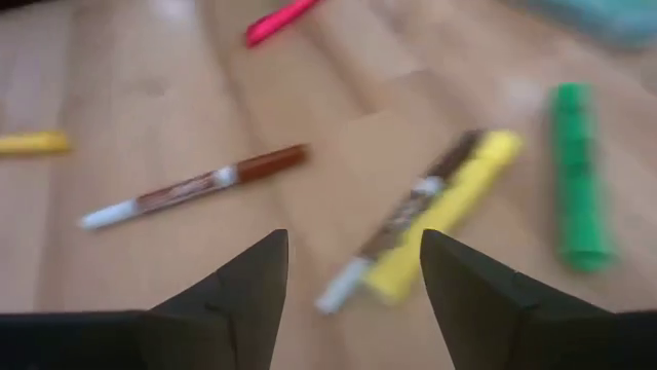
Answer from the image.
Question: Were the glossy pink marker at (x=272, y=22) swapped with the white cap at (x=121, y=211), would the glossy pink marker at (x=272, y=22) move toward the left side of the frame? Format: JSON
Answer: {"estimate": "yes"}

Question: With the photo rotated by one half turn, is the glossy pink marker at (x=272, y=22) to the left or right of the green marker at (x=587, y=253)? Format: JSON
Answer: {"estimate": "right"}

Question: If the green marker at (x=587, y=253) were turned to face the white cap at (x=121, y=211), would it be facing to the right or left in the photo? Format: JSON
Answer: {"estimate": "left"}

